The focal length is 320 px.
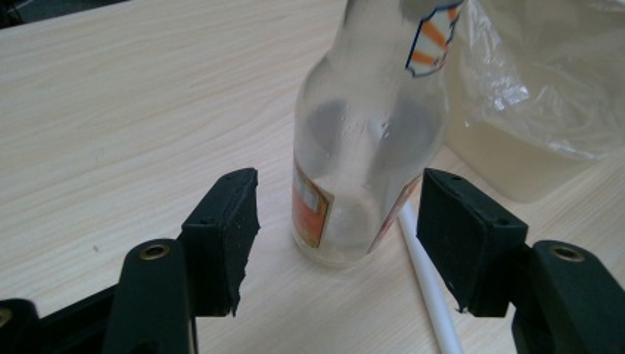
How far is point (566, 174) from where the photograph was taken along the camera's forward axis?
0.683ft

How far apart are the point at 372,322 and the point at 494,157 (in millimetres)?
149

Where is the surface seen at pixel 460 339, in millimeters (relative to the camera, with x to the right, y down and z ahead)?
(91, 100, 196)

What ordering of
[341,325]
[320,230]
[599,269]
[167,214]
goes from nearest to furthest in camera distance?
[599,269]
[320,230]
[341,325]
[167,214]

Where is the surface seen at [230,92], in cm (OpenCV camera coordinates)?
(-7.8, -8.0, 30.2)

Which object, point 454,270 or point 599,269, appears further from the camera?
point 454,270

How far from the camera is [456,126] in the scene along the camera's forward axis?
255 mm

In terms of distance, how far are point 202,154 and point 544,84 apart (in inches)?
9.30

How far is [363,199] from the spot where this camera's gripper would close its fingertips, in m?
0.03

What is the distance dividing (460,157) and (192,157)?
8.78 inches

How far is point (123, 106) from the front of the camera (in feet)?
0.94

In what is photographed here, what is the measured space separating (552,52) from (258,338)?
22.8cm

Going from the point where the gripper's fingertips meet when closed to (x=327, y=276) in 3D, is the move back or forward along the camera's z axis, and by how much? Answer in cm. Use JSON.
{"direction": "forward", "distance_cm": 9.9}

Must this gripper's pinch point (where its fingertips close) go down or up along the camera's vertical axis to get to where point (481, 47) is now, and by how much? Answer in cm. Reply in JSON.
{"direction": "up", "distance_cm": 8.5}

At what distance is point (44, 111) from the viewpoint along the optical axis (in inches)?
11.00

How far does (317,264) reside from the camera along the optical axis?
216 mm

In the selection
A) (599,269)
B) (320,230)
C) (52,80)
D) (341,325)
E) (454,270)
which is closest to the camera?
(599,269)

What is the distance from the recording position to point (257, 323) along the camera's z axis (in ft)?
0.64

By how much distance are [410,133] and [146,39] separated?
337 millimetres

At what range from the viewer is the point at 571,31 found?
15.8 cm

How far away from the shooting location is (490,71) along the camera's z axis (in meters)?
0.19

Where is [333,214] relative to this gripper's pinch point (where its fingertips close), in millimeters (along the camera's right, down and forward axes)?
(0, 10, 37)

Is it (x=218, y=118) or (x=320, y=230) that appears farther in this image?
(x=218, y=118)

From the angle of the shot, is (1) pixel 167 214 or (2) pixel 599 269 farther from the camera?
(1) pixel 167 214

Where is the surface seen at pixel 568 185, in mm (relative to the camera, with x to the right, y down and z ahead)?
(212, 7, 264)

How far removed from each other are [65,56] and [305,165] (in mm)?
328

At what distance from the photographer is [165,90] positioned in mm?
300
